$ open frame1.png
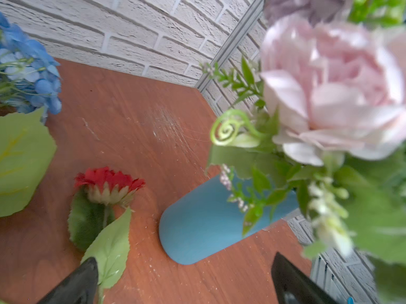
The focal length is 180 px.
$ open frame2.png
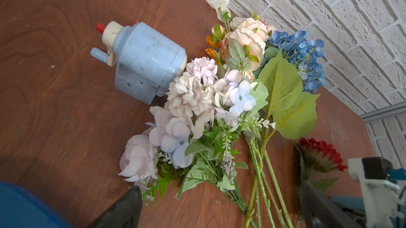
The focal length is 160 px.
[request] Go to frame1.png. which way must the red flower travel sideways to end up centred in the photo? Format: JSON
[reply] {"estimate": "right"}
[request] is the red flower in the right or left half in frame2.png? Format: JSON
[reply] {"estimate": "right"}
